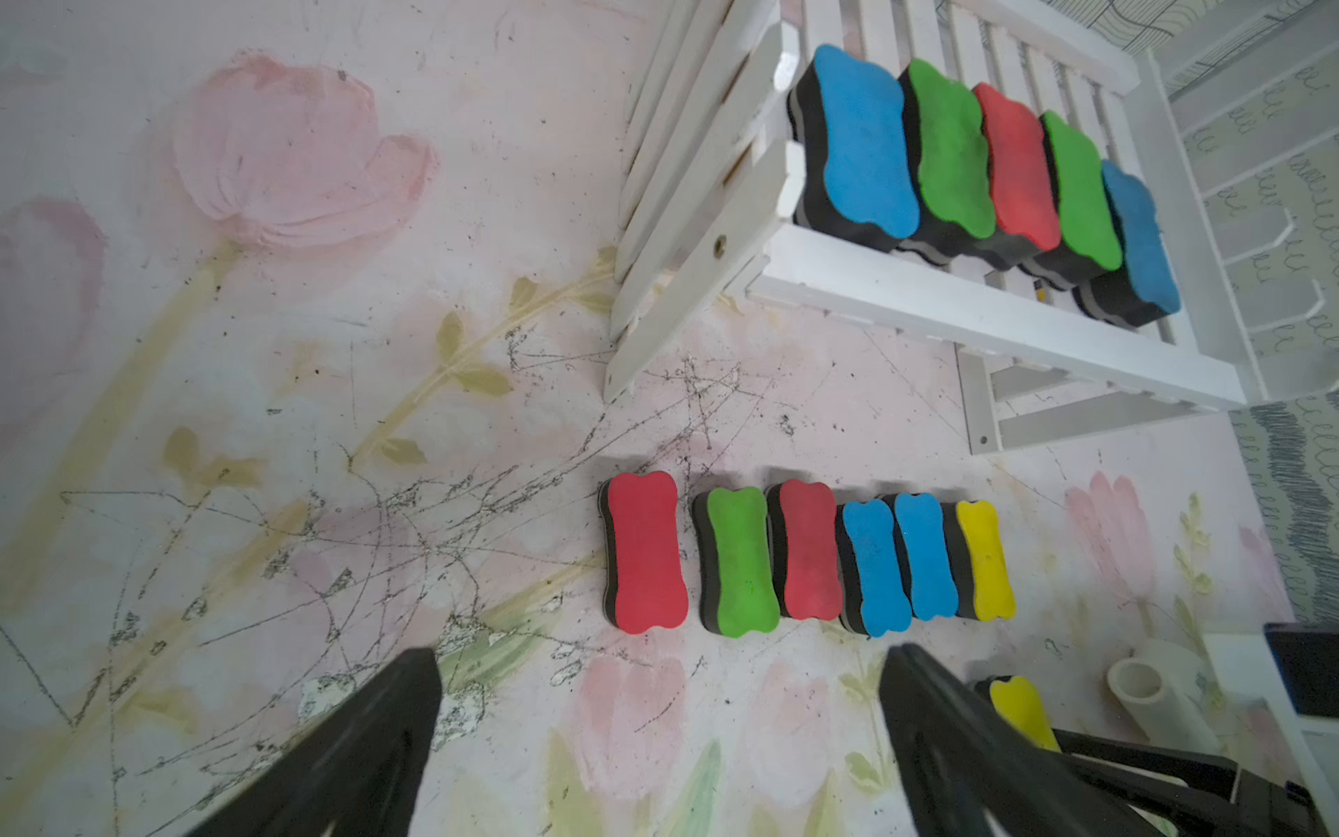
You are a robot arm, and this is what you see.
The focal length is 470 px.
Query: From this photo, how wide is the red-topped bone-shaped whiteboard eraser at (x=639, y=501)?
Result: Close to 3.5 centimeters.
